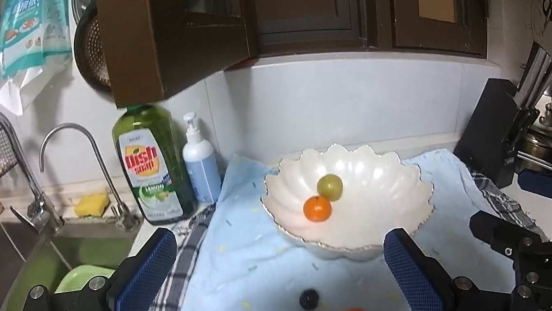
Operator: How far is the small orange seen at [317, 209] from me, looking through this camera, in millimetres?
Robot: 399 millimetres
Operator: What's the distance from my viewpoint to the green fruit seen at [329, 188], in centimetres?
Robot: 43.7 centimetres
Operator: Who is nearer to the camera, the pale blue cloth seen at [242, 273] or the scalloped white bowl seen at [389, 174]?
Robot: The pale blue cloth
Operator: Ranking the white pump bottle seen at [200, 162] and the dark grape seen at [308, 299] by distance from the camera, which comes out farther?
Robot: The white pump bottle
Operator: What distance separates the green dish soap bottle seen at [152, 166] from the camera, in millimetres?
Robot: 385 millimetres
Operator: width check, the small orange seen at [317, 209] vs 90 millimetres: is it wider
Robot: Nope
